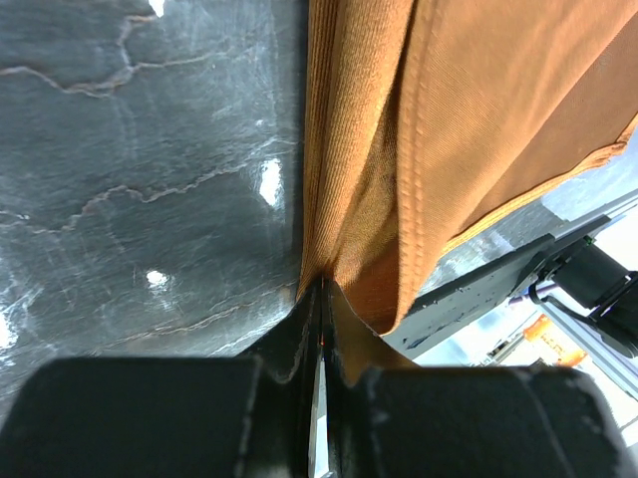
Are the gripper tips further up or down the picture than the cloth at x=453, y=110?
Down.

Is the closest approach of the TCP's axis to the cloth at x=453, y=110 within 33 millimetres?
No.

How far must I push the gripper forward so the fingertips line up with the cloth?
About 28 millimetres.

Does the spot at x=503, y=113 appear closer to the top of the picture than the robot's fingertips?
Yes.

